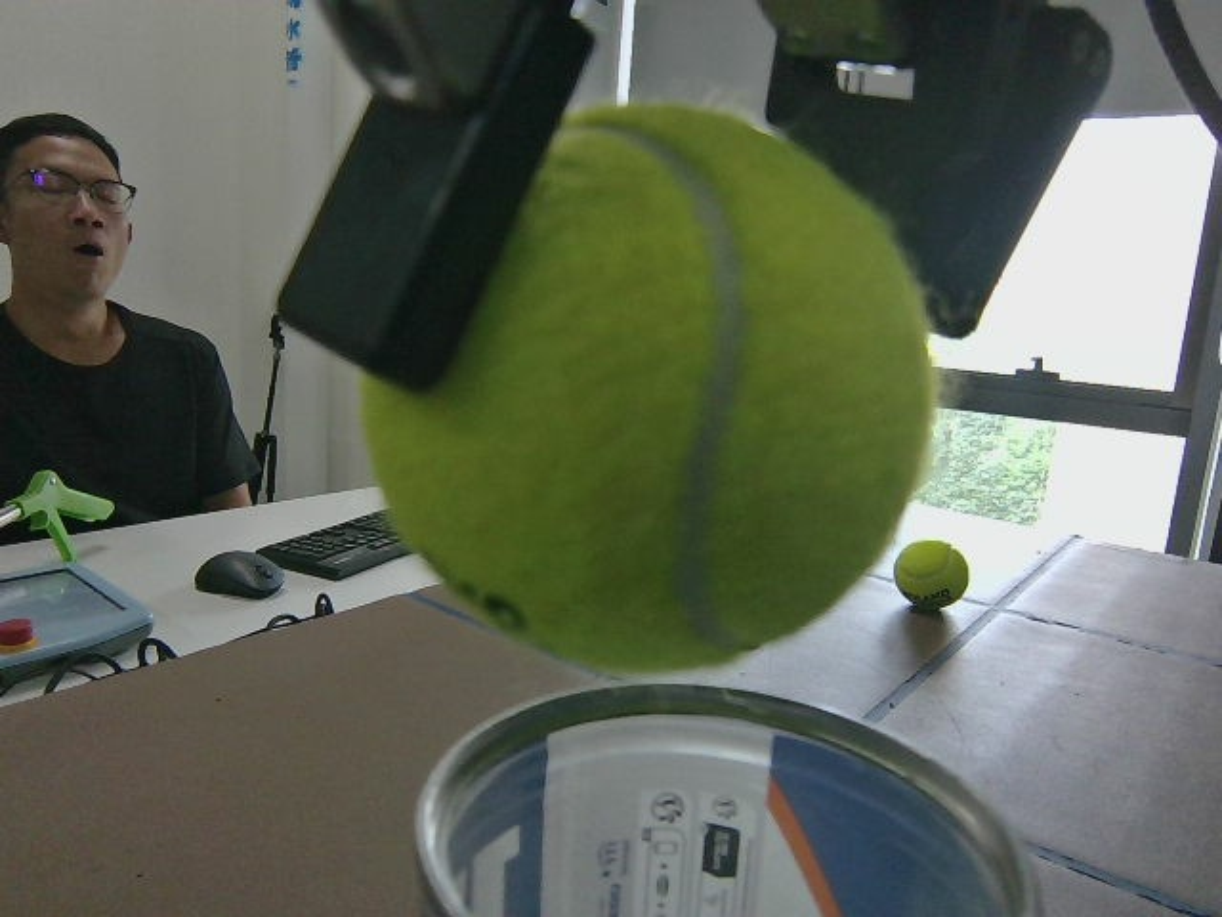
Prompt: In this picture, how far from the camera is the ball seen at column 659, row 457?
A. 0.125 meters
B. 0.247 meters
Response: A

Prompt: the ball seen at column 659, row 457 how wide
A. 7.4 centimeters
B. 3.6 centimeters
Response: A

